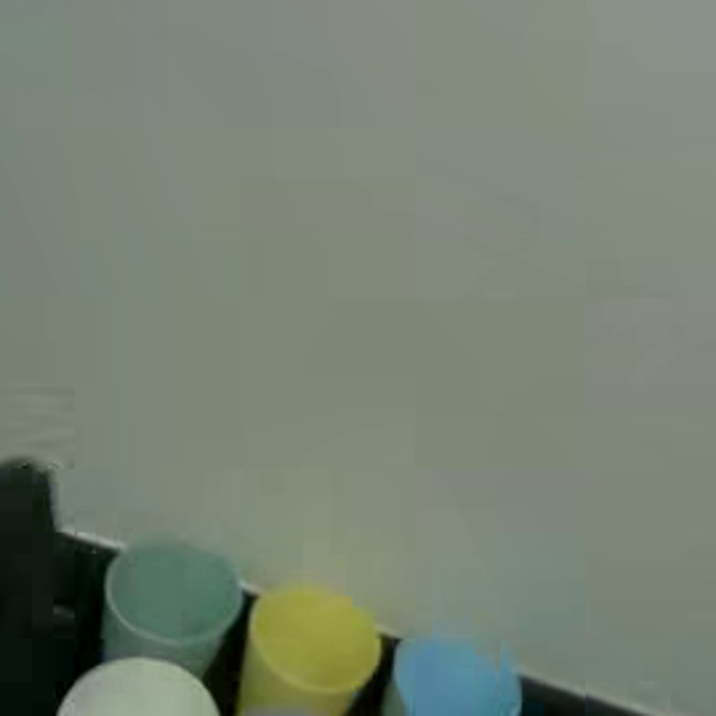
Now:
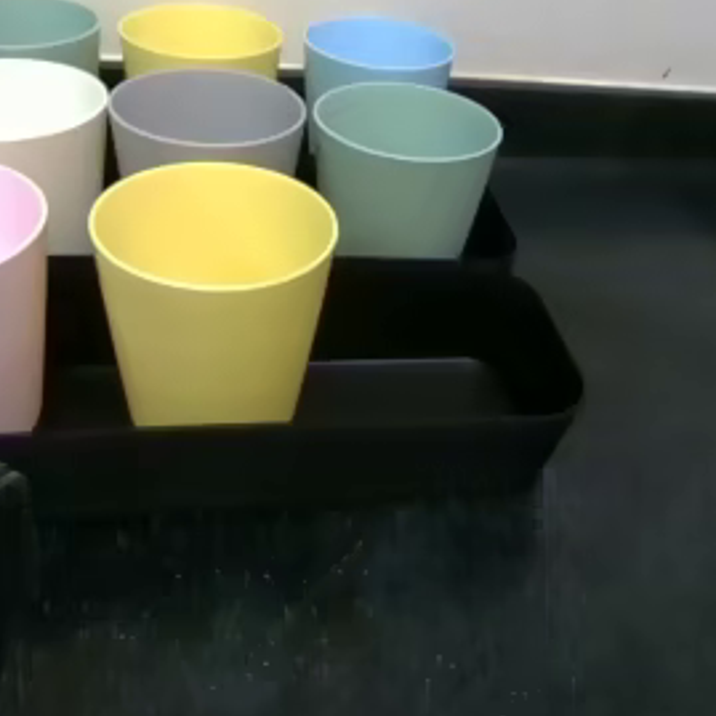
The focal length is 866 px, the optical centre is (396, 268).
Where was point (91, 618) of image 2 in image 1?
out of view
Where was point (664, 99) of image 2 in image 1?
out of view
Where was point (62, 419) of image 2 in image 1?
out of view
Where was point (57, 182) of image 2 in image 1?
out of view
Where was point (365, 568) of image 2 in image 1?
out of view
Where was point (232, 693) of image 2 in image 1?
out of view
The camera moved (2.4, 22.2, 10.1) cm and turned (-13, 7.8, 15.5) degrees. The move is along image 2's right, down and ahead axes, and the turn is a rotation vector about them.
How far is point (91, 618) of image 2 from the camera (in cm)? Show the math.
Match in image 1: out of view, so can't triangulate
Depth: about 24.2 cm
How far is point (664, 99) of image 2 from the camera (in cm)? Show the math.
Match in image 1: out of view, so can't triangulate
Depth: about 51.9 cm
